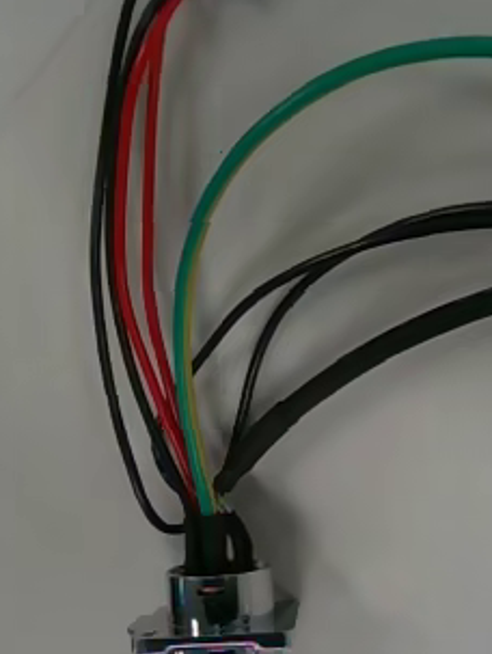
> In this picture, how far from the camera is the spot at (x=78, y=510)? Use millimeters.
199
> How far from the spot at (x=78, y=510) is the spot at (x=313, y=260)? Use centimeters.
8.7
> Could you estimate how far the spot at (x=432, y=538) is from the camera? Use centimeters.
16.3
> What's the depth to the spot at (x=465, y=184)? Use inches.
5.7
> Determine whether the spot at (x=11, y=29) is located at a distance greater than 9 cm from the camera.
yes
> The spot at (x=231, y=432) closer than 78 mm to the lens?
no
